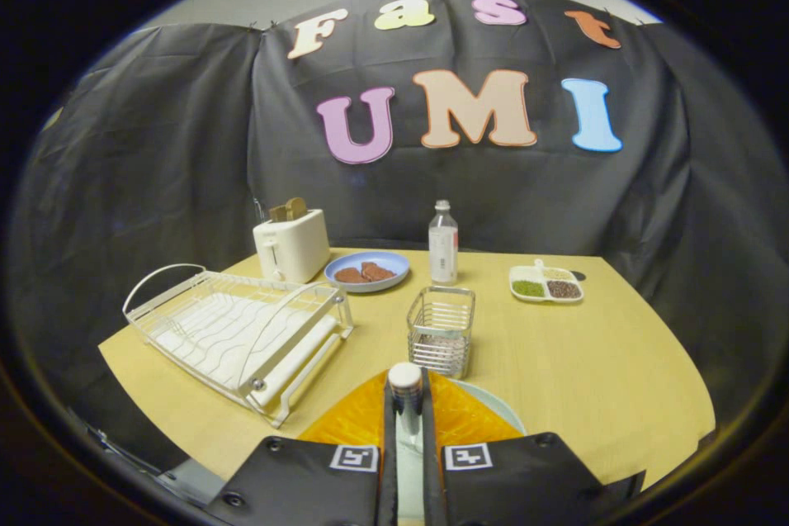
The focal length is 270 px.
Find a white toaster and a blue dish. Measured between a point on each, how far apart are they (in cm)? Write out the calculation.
White toaster: pixel (290, 241), depth ~ 57.5 cm
Blue dish: pixel (392, 262), depth ~ 70.3 cm
Difference across the image ~ 23.4 cm
Depth difference = 70.3 - 57.5 = 12.8 cm
Total distance = sqrt(difference across the image**2 + depth difference**2) = sqrt(23.4**2 + 12.8**2) = 26.7 cm
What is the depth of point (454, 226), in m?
0.556
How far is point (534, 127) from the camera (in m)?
0.631
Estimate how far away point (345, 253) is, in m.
0.826
